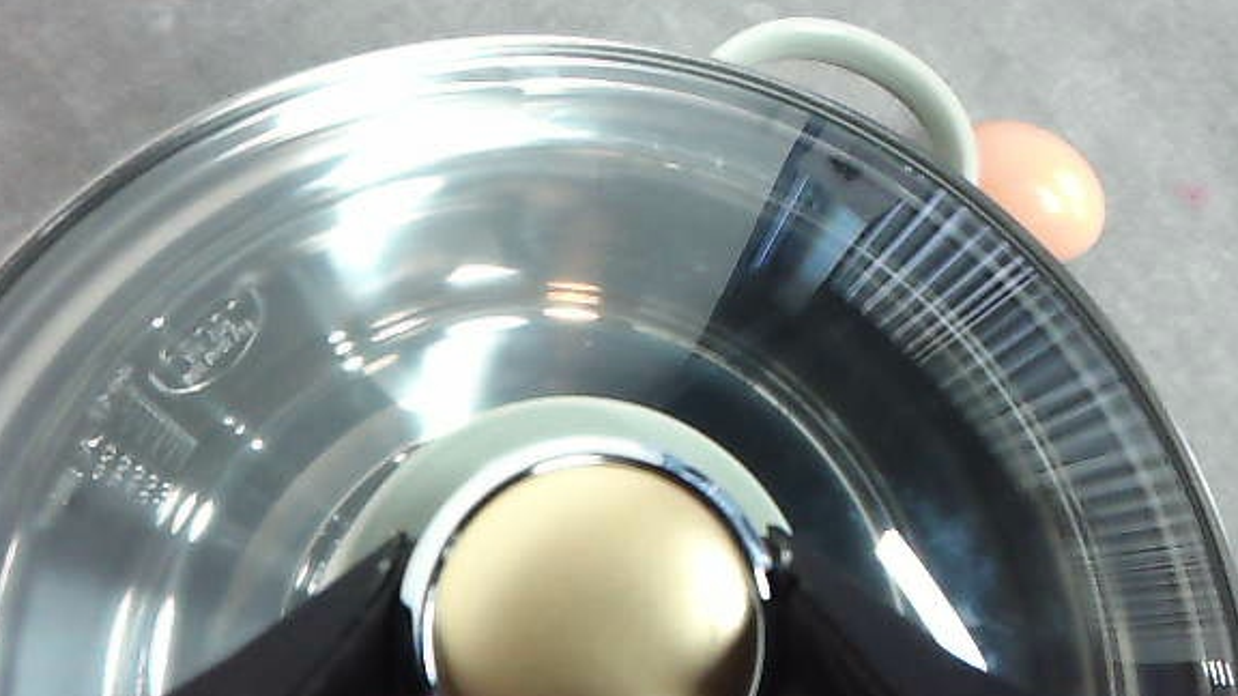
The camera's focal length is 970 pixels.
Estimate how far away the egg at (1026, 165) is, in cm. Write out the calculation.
True span: about 5.6 cm
Endpoints: (979, 123), (1102, 234)
Apparent span = sqrt((1102 - 979)^2 + (234 - 123)^2) = 166 px
Distance = focal length * true span / apparent span = 970 * 5.6 / 166 = 32.7 cm
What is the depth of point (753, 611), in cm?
11.1
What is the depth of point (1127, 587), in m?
0.183
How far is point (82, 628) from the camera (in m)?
0.185
